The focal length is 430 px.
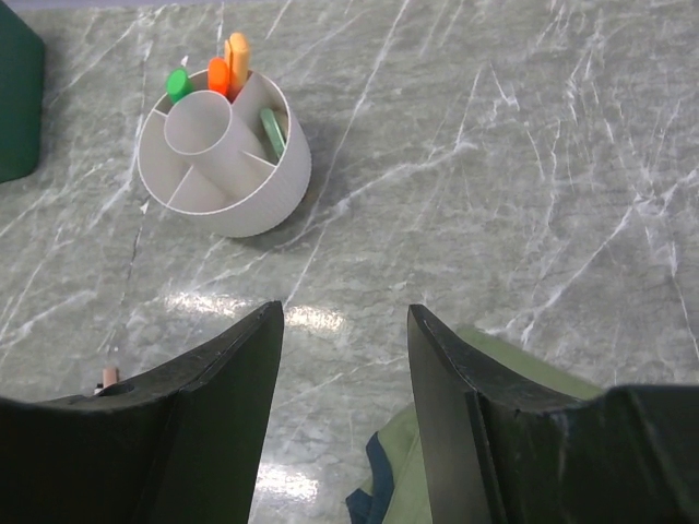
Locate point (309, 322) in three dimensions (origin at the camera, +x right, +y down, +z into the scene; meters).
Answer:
(-0.047, 0.062, 0.423)

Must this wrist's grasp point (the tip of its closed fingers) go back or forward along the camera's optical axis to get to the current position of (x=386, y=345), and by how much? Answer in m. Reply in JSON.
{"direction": "forward", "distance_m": 0.255}

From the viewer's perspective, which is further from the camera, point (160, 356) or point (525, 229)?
point (160, 356)

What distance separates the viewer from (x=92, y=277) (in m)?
0.481

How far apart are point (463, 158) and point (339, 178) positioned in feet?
0.428

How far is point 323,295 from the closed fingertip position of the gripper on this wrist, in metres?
0.280

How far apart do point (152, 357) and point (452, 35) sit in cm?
47.7

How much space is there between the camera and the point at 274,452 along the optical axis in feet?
1.303

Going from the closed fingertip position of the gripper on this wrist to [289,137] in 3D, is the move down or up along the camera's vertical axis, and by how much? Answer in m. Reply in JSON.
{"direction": "up", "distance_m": 0.124}

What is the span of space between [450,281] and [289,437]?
0.210 metres

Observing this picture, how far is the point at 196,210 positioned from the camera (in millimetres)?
405

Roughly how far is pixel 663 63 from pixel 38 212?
2.348ft

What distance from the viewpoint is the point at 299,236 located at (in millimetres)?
448

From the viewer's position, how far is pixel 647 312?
1.218 feet

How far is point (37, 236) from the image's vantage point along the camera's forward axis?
0.510m

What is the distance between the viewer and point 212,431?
0.271 feet

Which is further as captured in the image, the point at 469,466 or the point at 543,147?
the point at 543,147

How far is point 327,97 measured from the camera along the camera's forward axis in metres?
0.486

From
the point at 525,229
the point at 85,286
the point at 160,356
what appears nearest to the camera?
the point at 525,229

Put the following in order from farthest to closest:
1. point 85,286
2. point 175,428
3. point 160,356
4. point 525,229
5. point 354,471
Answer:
1. point 85,286
2. point 160,356
3. point 525,229
4. point 354,471
5. point 175,428

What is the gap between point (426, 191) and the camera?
1.430ft

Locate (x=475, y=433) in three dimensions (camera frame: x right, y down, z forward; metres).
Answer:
(0.017, 0.026, 0.063)

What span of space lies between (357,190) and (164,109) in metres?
0.204

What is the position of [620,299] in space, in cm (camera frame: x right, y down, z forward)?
(23.4, 3.5, 37.8)

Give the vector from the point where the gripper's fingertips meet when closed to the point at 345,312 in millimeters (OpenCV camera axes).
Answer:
(-6, 33, 270)

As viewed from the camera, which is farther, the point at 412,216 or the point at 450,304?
the point at 412,216

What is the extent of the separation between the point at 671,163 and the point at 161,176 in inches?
18.98
